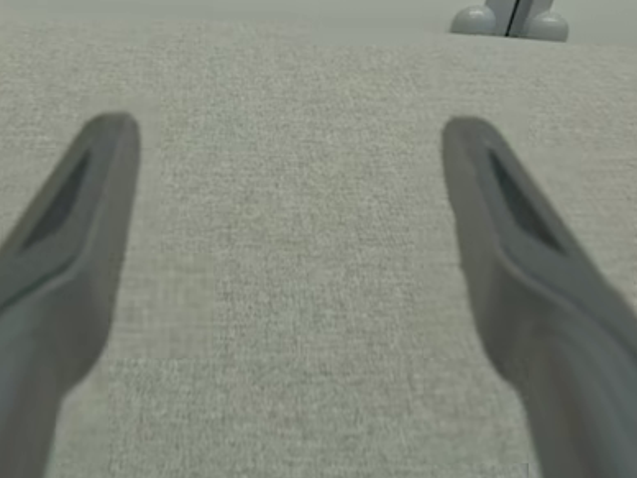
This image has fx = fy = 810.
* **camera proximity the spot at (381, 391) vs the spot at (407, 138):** the spot at (381, 391)
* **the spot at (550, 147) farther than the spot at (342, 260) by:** 63 millimeters
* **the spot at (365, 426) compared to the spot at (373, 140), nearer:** the spot at (365, 426)
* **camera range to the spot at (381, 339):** 242 millimeters
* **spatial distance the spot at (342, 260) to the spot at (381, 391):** 49 millimeters
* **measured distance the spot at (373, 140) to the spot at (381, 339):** 100 millimeters
